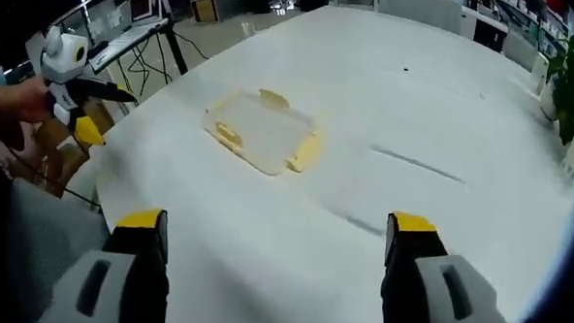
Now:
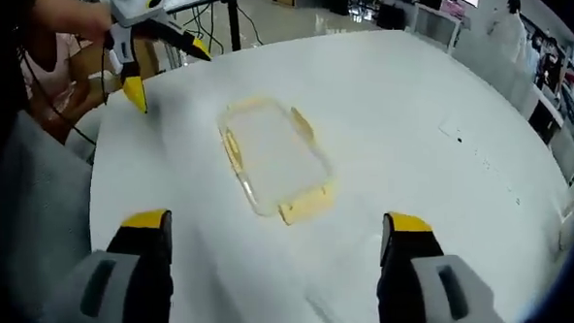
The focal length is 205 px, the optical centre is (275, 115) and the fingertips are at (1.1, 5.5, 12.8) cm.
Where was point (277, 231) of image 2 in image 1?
[292, 180]
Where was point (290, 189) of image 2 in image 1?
[288, 147]
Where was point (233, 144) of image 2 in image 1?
[227, 130]
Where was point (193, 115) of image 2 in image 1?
[177, 130]
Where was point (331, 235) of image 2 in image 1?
[336, 165]
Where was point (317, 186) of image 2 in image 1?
[307, 134]
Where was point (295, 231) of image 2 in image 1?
[307, 174]
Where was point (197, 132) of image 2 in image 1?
[188, 140]
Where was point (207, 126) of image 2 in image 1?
[193, 132]
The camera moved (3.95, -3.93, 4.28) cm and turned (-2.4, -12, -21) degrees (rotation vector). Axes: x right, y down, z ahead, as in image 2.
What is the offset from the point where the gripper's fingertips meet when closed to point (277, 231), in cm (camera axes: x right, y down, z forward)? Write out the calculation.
Same point in image 1: (292, 180)
Lens distortion: too large to triangulate
Depth ≈ 18.4 cm
Right of the camera ≈ 0.3 cm
Down from the camera ≈ 11.8 cm
From the fingertips = (right, down, depth) - fingertips = (0.3, 11.8, 18.4) - (1.1, 5.5, 12.8) = (-0.8, 6.3, 5.6) cm
Between the fingers? no
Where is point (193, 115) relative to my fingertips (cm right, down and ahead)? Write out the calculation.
Same point in image 1: (177, 130)
Lens distortion: too large to triangulate
Depth ≈ 31.9 cm
Right of the camera ≈ -13.5 cm
Down from the camera ≈ 0.1 cm
From the fingertips = (right, down, depth) - fingertips = (-13.5, 0.1, 31.9) - (1.1, 5.5, 12.8) = (-14.6, -5.4, 19.1) cm
Between the fingers? no
